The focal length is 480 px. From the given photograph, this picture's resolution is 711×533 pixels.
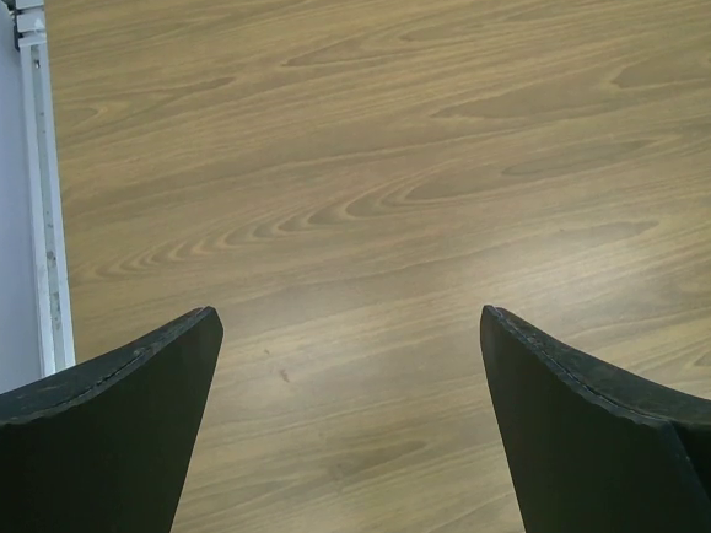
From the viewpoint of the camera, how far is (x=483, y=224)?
43.9 centimetres

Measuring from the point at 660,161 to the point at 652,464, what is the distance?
0.49 m

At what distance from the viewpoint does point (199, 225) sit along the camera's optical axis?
441 mm

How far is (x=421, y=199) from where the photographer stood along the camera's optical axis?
0.45 m

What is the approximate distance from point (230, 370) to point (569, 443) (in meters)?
0.36

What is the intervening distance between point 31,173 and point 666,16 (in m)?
0.67

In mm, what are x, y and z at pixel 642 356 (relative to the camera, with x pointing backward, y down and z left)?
(-409, 79, -250)

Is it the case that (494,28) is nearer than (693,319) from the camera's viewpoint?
No

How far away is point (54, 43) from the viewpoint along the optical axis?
48.9 centimetres

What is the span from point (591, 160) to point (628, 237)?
8.2cm

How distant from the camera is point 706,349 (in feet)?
1.35

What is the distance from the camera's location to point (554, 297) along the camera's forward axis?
42.2cm

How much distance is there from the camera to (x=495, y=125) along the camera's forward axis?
463mm

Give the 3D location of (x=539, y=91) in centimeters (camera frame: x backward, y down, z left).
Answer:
(-47.2, -17.5, -18.4)

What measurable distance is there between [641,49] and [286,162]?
0.38 m

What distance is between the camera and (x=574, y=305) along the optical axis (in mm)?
420

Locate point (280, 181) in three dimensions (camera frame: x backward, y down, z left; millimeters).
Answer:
(-451, -80, 70)

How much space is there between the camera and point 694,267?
1.404 ft

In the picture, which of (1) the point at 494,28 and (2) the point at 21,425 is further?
(1) the point at 494,28

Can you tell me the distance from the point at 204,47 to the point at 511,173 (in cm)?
33.2

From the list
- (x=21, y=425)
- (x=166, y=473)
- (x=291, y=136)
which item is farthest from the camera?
(x=291, y=136)

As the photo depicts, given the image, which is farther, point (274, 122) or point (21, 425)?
point (274, 122)

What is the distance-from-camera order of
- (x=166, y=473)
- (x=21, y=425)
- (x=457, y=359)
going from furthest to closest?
1. (x=457, y=359)
2. (x=166, y=473)
3. (x=21, y=425)
